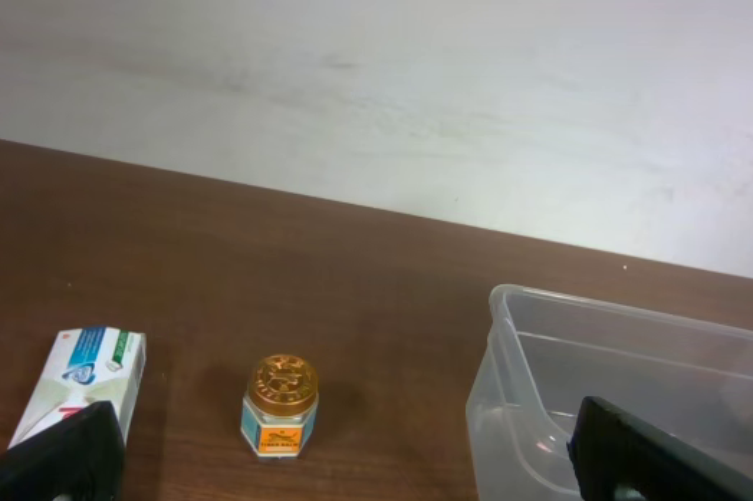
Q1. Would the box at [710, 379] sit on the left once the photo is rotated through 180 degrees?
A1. yes

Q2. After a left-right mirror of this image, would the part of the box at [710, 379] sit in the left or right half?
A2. left

